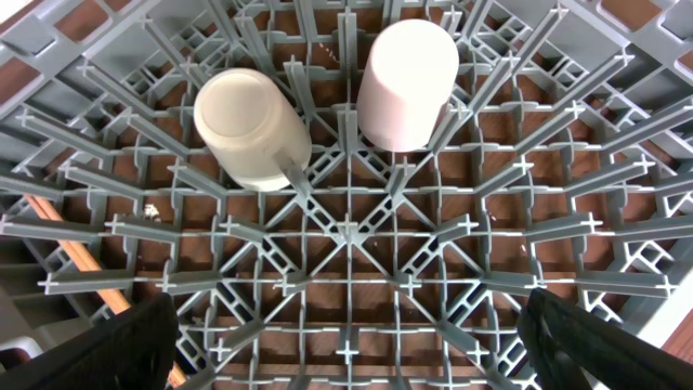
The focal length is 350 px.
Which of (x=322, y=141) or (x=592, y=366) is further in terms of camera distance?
(x=322, y=141)

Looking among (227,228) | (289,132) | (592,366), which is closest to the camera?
(592,366)

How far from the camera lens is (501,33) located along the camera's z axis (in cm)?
32.9

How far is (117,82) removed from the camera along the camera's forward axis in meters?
0.276

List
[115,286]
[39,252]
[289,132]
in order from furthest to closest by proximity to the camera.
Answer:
[39,252], [115,286], [289,132]

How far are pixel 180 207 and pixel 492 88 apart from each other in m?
0.279

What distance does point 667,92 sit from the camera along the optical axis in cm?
28.9

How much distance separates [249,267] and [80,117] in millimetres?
213

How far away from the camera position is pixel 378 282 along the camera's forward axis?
0.944 feet

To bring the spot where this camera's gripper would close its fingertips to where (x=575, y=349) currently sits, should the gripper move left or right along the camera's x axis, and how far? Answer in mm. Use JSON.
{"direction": "right", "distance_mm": 50}

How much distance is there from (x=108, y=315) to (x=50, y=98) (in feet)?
0.641

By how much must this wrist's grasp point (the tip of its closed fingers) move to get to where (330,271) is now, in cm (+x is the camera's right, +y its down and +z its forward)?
(-1.0, 3.1, 20.3)

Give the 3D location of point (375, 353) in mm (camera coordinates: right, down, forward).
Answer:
(26, 131, 286)

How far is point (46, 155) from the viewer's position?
12.77 inches

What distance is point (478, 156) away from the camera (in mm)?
301

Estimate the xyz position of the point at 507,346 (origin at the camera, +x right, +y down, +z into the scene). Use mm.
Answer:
(130, 121, 276)

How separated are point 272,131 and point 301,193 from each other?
0.079 metres

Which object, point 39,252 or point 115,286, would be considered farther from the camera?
point 39,252

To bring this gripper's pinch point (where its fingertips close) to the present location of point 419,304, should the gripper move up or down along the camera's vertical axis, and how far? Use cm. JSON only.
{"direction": "down", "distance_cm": 5.6}

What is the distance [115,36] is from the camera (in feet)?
0.974

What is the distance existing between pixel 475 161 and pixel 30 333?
36.0cm

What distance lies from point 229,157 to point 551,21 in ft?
0.822

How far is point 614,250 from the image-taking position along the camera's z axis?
295 mm

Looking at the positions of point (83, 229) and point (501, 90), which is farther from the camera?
point (501, 90)

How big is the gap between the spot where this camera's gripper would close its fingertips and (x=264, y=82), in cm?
17.4

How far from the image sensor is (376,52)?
0.224 meters

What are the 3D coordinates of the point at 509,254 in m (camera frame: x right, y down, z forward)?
(0.142, 0.052, 0.299)
